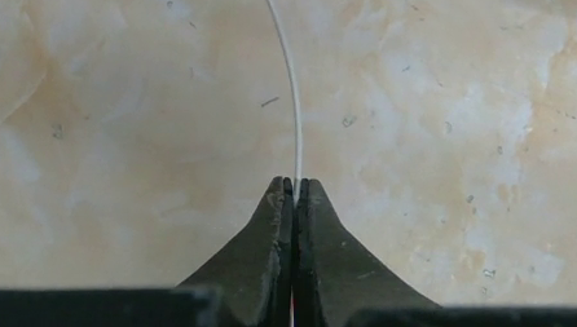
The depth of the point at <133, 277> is 0.22 meters.
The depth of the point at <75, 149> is 0.22 meters.
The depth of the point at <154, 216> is 0.22 meters.
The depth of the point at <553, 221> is 0.21 meters.
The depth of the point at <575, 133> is 0.21 meters.
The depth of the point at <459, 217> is 0.21 meters.
